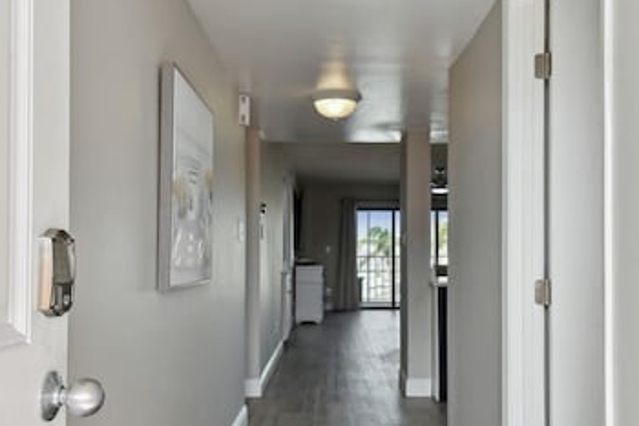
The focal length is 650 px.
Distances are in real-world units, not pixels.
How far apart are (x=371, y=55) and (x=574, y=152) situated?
135cm

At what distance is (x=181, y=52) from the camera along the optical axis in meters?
2.59

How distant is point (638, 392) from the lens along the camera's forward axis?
133cm

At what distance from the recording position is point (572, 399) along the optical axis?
2.25 m

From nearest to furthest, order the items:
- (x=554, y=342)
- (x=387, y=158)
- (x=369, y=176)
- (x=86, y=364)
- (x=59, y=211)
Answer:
(x=59, y=211) < (x=86, y=364) < (x=554, y=342) < (x=387, y=158) < (x=369, y=176)

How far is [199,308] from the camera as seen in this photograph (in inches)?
112

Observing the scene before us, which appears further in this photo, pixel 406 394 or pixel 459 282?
pixel 406 394

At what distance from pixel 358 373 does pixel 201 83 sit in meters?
4.05

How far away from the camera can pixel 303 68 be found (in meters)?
3.58

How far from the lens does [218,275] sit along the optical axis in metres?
3.26

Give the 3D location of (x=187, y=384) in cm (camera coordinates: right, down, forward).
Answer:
(-53, 69, 261)

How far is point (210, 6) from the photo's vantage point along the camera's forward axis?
2.73 metres

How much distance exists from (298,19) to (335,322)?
8568 mm

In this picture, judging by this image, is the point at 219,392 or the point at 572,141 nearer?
the point at 572,141

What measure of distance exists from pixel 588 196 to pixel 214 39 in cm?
182

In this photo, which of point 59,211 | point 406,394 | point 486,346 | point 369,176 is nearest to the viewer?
point 59,211

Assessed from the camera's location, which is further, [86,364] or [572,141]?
[572,141]

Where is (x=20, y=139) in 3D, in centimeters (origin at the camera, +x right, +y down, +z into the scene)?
(-37, -9, 85)

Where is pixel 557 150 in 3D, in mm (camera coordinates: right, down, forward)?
(852, -220, 2316)

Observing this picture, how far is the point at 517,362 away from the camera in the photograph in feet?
7.56

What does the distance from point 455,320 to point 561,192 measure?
128 centimetres

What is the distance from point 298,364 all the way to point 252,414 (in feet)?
6.94

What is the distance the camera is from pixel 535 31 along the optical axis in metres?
2.40
